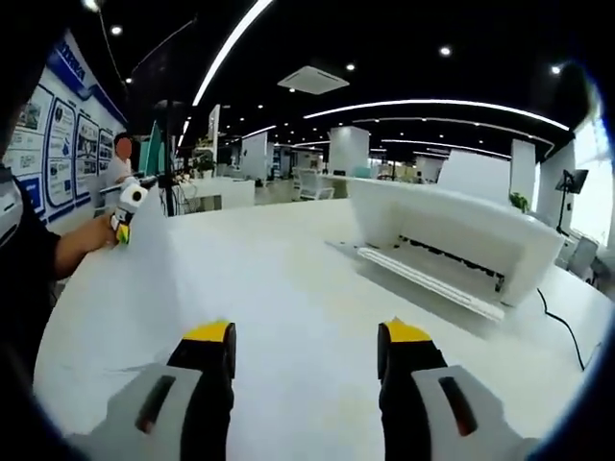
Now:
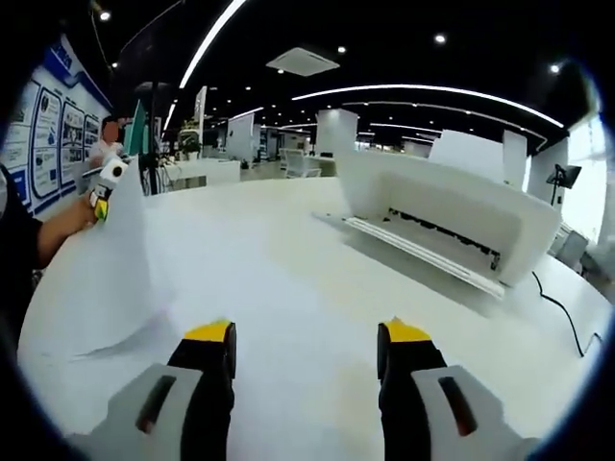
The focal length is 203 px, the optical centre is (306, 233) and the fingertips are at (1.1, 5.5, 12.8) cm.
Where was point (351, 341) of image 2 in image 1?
[355, 361]
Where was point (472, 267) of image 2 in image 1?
[474, 292]
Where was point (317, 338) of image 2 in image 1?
[325, 358]
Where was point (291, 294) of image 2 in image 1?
[304, 320]
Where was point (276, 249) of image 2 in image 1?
[291, 277]
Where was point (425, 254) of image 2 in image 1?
[430, 283]
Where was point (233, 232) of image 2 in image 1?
[250, 260]
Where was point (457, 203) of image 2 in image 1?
[462, 230]
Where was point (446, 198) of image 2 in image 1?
[451, 226]
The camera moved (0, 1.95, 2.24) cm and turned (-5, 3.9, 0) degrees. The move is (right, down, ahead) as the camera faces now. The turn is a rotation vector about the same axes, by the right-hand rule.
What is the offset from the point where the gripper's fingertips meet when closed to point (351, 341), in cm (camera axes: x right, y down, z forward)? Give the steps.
Same point in image 1: (355, 361)
Lens distortion: too large to triangulate
Estimated depth ≈ 14.3 cm
Right of the camera ≈ 3.6 cm
Down from the camera ≈ 8.7 cm
Offset = (right, down, depth) - fingertips = (3.6, 8.7, 14.3) - (1.1, 5.5, 12.8) = (2.5, 3.2, 1.5) cm
Is that point where the fingertips would close? no
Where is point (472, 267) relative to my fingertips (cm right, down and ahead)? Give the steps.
Same point in image 1: (474, 292)
Lens distortion: too large to triangulate
Estimated depth ≈ 23.3 cm
Right of the camera ≈ 25.7 cm
Down from the camera ≈ 5.3 cm
Offset = (right, down, depth) - fingertips = (25.7, 5.3, 23.3) - (1.1, 5.5, 12.8) = (24.6, -0.2, 10.5) cm
Is that point where the fingertips would close? no
